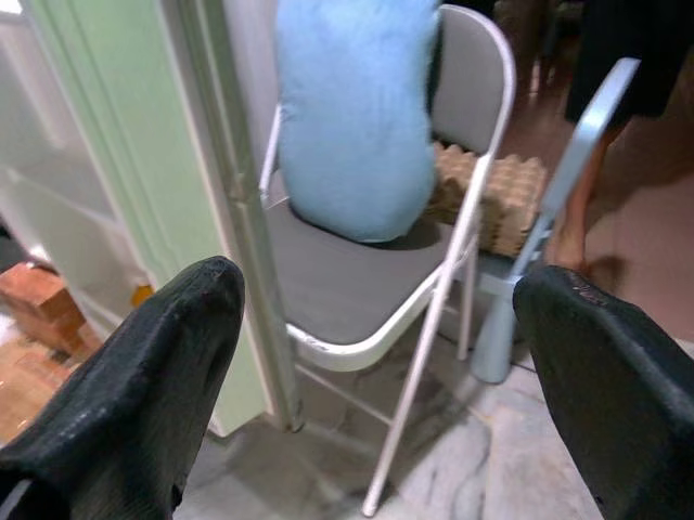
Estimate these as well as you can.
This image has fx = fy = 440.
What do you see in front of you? A folding chair with a cushion on its seat stands on a pale floor beside a green panel, with two dark gripper fingers in the foreground and part of a person in the background.
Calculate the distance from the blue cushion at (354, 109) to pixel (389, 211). roughly 167 millimeters
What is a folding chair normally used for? It gives someone a place to sit and can be folded away when not needed.
